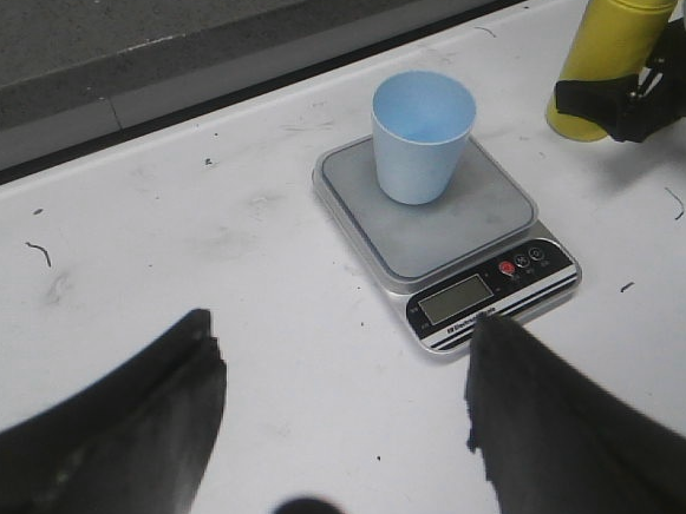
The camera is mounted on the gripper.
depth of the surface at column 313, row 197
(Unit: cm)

51.0 cm

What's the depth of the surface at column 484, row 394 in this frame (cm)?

11.0 cm

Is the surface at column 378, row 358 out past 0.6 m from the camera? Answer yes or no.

No

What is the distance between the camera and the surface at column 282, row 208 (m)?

0.503 m

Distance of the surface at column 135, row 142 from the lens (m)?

0.545 m

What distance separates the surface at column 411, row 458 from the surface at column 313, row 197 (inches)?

9.1 in

